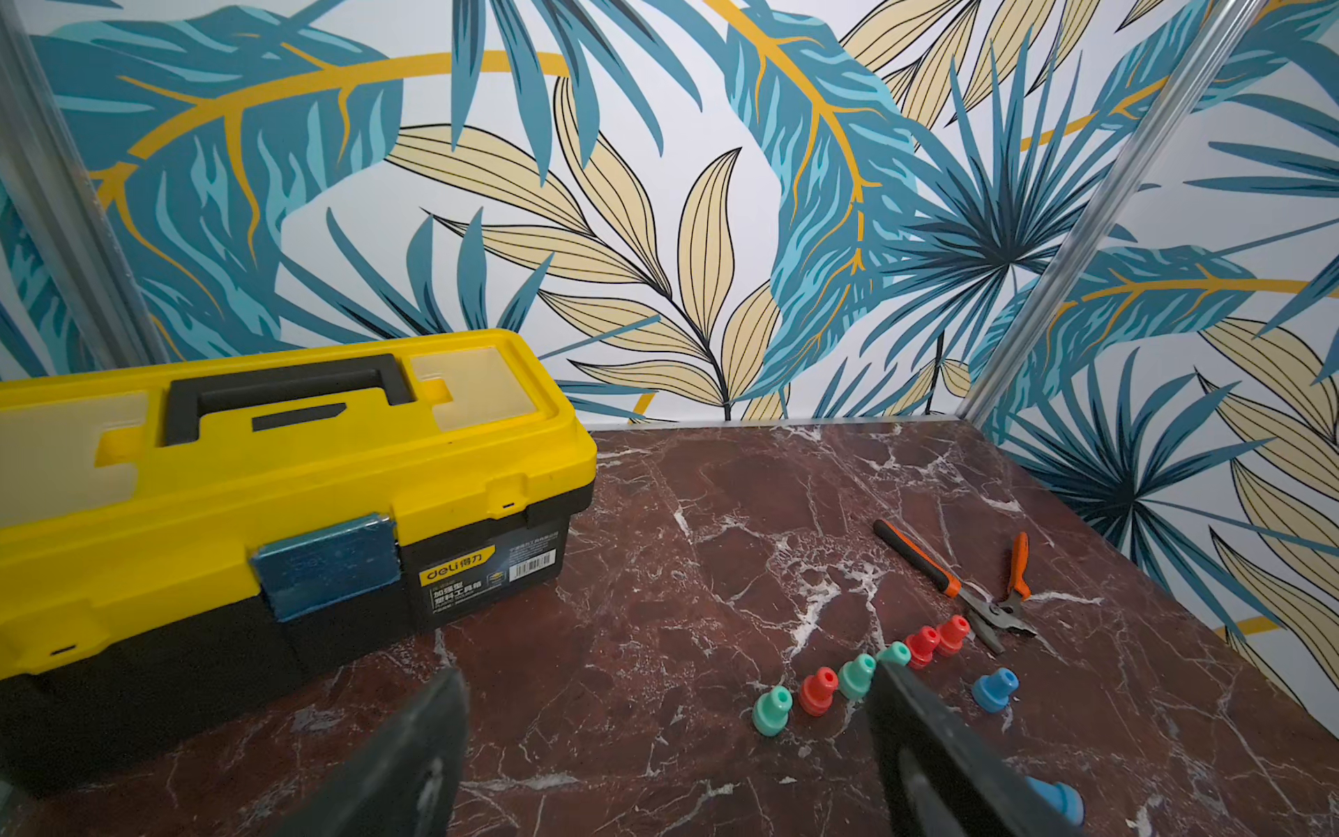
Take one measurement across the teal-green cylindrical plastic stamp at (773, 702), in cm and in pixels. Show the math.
Actual span: about 3.9 cm
Opposite edges: (764, 734), (779, 686)
Span in pixels = sqrt((779 - 764)^2 + (734 - 686)^2) = 50 px
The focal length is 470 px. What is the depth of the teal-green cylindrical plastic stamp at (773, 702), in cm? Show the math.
Depth = focal length * actual span / span in pixels = 470 * 3.9 / 50 = 36.7 cm
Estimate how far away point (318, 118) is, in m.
0.403
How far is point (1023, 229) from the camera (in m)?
0.726
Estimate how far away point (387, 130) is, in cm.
42.2
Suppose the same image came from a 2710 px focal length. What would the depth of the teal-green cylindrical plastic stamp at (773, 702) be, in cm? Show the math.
Depth = focal length * actual span / span in pixels = 2710 * 3.9 / 50 = 211.4 cm
